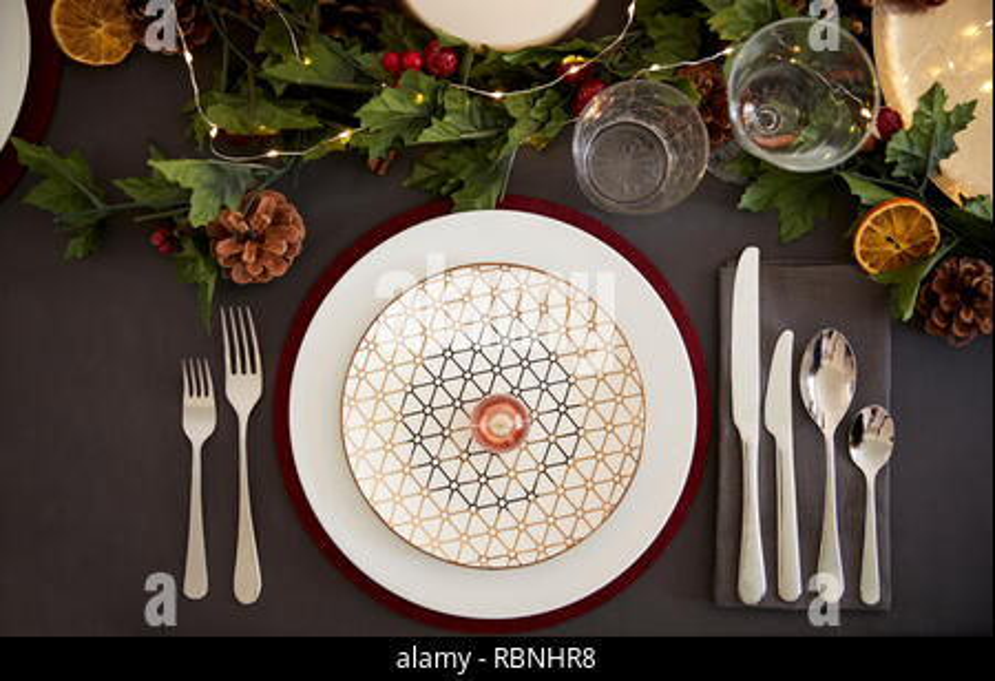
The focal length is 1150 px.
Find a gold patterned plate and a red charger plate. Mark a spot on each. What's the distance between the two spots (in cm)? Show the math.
Gold patterned plate: at (478, 365), depth ≈ 77.1 cm
Red charger plate: at (332, 547), depth ≈ 77.8 cm
Gap across the image ≈ 15.8 cm
Depth gap = 77.8 - 77.1 = 0.7 cm
Distance = √(gap across the image² + depth gap²) = √(15.8² + 0.7²) = 15.8 cm
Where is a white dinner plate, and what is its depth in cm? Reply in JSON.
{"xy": [332, 374], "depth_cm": 77.4}
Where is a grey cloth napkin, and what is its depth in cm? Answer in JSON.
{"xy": [874, 383], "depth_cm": 78.2}
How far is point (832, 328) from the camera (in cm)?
78.1
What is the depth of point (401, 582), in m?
0.769
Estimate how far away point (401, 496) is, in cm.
76.4
